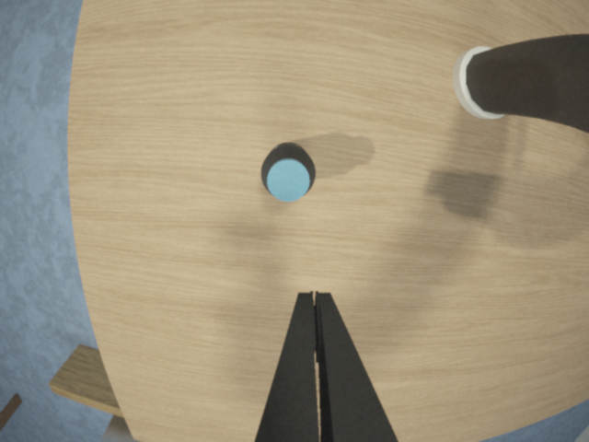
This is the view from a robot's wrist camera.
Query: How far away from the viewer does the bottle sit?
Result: From the lens, the bottle is about 8.4 inches away.
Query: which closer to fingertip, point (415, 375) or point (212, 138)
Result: Considering point (415, 375) and point (212, 138), the one nearest the gripper tips turns out to be point (212, 138).
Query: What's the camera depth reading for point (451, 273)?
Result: In camera coordinates, point (451, 273) has a depth of 14.8 inches.
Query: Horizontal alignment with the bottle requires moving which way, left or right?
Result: Aligning the TCP with the bottle requires a shift to the left.
